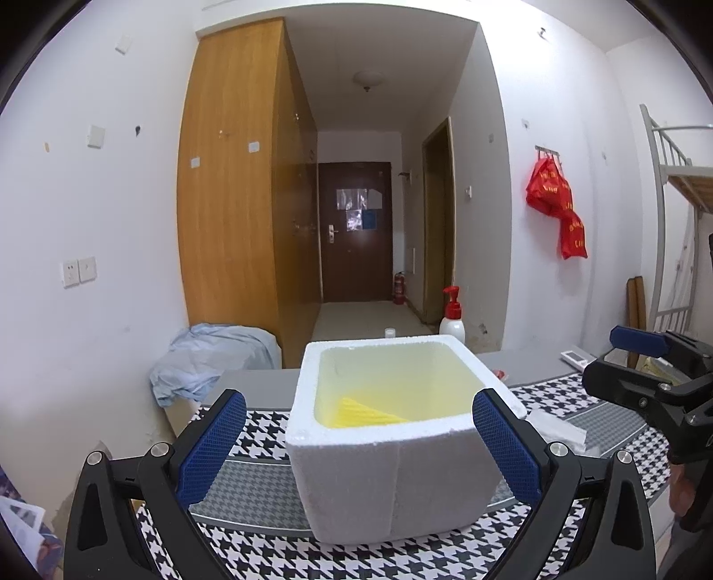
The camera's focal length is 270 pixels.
**Quick check: how far is the white square foam box at (x=391, y=428) from the yellow ribbed cloth at (x=362, y=412)?**
0.142 m

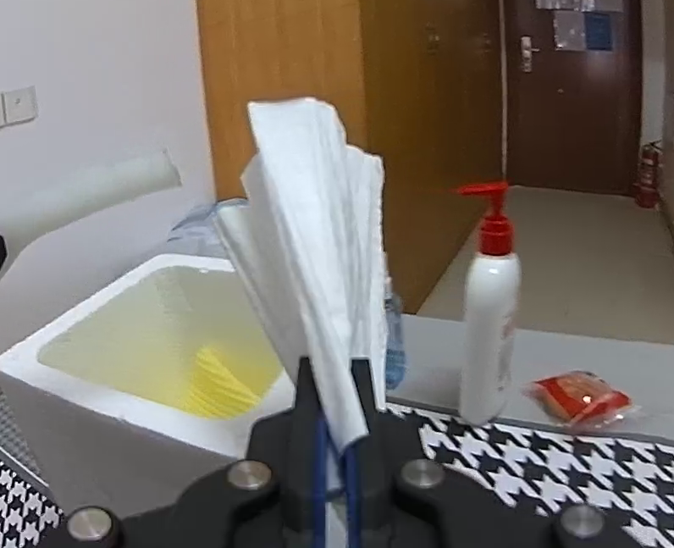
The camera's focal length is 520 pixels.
**Quick check: how far is the houndstooth-covered table at (x=627, y=475) from the tube at (x=96, y=190)?**
0.400 m

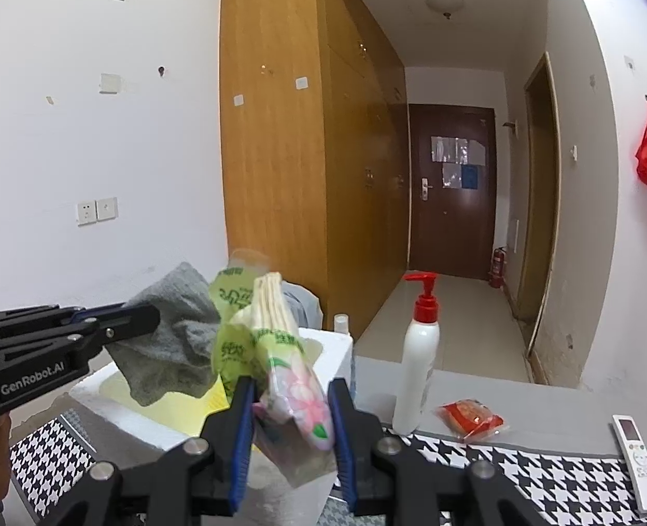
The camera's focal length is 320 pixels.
**Quick check: how far is the red snack packet at (x=472, y=418) from the houndstooth table cloth at (x=523, y=475)?**
0.108 m

